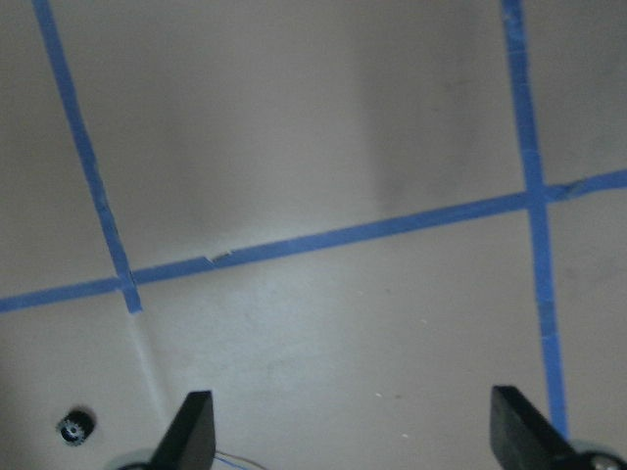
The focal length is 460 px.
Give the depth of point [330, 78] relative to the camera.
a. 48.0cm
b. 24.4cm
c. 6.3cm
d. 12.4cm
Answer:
b. 24.4cm
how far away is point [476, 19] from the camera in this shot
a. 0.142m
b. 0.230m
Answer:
b. 0.230m
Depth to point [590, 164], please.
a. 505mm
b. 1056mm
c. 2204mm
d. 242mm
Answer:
d. 242mm
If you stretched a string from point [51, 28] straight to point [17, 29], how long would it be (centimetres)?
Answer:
2.1cm
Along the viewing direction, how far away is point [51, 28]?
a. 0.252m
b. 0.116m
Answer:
a. 0.252m
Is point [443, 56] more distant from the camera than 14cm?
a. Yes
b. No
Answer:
a. Yes
